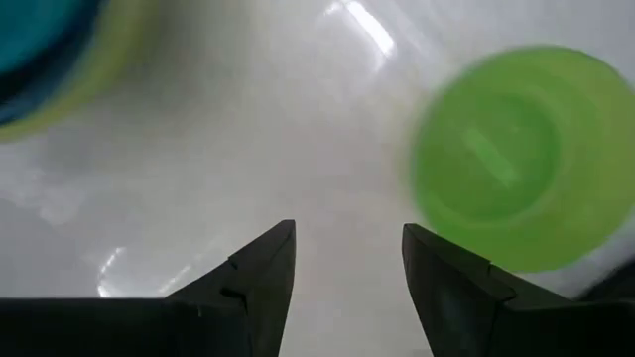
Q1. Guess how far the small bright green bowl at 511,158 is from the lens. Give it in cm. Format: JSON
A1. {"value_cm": 19.9}

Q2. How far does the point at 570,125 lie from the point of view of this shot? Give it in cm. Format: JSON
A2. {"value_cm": 19.3}

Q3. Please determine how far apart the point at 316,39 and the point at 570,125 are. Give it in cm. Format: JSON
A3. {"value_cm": 16.5}

